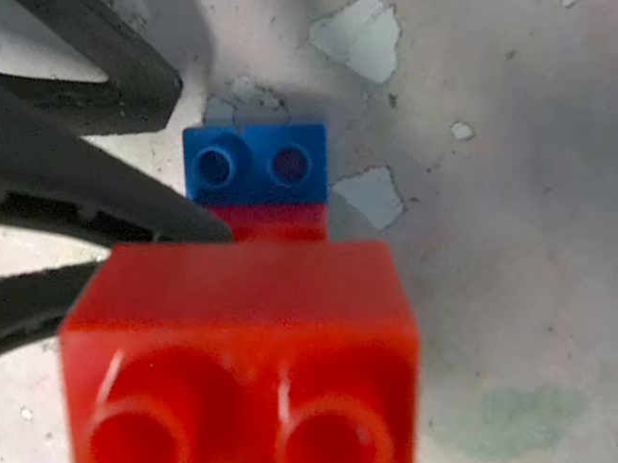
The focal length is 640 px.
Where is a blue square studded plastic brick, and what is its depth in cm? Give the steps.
Location: (248, 165)
Edges: (184, 167), (326, 163)
Span in pixels = √((326 - 184)² + (167 - 163)²) = 142 px
Actual span ≈ 3.0 cm
Distance from the camera = focal length × actual span / span in pixels = 640 × 3.0 / 142 = 13.5 cm
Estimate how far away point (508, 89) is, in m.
0.148
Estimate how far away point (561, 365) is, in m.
0.155
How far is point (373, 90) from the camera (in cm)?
15.2
